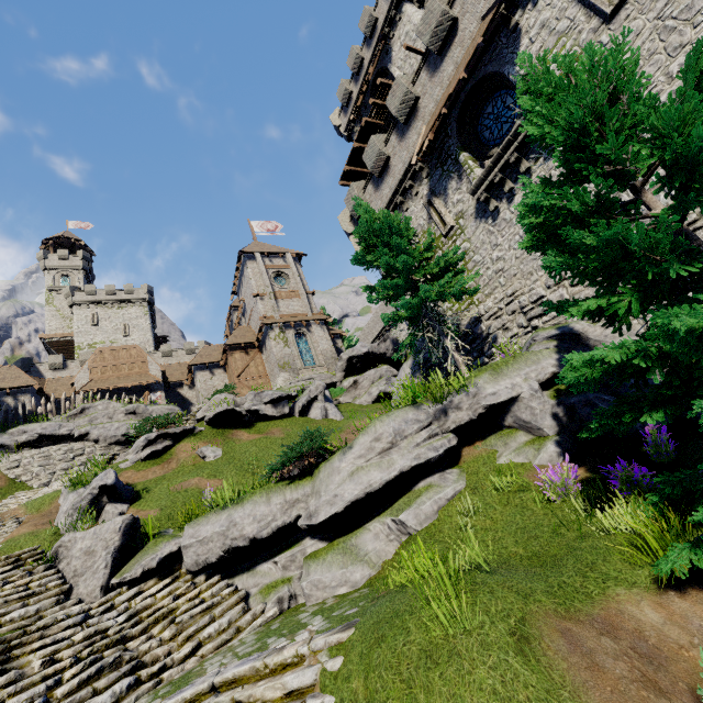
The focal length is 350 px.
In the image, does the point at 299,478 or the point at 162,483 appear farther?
the point at 162,483

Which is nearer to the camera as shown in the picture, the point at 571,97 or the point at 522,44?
the point at 571,97

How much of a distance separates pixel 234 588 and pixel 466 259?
585 inches

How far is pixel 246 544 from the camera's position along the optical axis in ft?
26.5

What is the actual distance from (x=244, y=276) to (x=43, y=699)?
35048mm

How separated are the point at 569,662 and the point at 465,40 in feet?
63.4

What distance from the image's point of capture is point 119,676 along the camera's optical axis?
5.79 meters

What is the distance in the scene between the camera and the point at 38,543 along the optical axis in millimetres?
10359

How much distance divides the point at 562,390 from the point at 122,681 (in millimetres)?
9667

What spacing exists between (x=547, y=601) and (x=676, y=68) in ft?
44.3

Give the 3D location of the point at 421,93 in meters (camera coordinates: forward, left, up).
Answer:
(16.75, -3.32, 12.27)

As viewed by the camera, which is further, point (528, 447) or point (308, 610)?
point (528, 447)

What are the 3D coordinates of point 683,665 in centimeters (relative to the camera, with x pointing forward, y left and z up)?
(290, -275, -259)

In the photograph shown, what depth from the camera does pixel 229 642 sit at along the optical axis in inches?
264

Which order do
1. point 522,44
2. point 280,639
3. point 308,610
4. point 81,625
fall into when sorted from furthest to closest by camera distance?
point 522,44 > point 81,625 > point 308,610 > point 280,639

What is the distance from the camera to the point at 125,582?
826 cm

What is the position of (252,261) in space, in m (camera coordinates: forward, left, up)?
(36.31, 10.27, 9.25)

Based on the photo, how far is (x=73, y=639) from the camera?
670 cm

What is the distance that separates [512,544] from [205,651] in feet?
19.0

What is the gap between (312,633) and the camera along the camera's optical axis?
5.04 metres

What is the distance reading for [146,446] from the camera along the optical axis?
52.3 feet

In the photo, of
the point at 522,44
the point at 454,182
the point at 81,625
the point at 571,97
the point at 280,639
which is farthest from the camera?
the point at 454,182

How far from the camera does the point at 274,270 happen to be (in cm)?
3641
